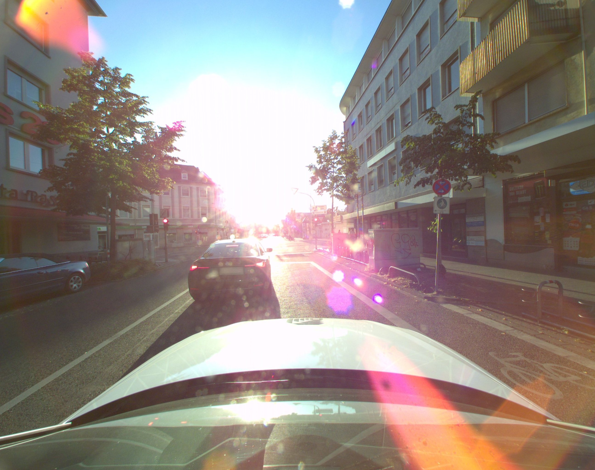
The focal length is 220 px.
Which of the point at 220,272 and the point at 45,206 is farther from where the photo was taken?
the point at 45,206

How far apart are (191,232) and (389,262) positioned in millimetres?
37743

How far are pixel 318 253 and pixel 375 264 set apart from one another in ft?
28.9

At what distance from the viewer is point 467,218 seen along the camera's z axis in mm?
10201

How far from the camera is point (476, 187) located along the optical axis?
31.9 feet

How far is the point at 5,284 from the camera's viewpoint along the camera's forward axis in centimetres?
526

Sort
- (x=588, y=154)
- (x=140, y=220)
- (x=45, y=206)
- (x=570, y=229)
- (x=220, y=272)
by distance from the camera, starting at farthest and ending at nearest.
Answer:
(x=140, y=220) > (x=45, y=206) > (x=570, y=229) > (x=588, y=154) > (x=220, y=272)

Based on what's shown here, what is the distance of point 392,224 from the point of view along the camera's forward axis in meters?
16.8

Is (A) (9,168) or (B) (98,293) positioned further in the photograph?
(A) (9,168)

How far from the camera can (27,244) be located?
393 inches

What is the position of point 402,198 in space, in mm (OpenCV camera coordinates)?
(6885, -2370, 15168)

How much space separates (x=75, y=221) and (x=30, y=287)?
593 cm

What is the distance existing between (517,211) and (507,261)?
191 cm

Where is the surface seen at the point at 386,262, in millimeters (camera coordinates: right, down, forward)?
(3401, 1126, 8911)

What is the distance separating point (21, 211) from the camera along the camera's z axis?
915 centimetres

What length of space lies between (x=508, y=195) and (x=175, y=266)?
16367 millimetres

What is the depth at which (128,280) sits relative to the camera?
914 centimetres

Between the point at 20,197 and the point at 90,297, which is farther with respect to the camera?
the point at 20,197

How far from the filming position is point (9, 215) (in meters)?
8.01

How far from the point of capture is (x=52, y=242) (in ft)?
36.4

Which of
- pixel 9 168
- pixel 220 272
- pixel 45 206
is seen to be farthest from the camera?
pixel 45 206

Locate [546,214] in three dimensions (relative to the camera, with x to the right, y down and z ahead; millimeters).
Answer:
(8013, -631, 7292)

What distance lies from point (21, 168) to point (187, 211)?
28999 millimetres
